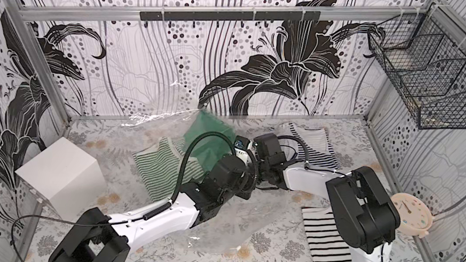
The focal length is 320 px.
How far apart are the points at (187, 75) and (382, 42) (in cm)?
64.5
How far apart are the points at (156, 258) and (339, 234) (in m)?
0.503
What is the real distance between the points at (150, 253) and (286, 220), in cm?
40.9
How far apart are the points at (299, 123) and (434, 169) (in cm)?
44.2
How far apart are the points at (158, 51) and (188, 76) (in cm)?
13.7
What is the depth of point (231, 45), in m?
1.048
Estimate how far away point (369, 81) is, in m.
1.157
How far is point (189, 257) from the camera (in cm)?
89.2
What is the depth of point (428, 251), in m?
0.943
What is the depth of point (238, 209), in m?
0.987
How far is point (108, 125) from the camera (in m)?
1.216
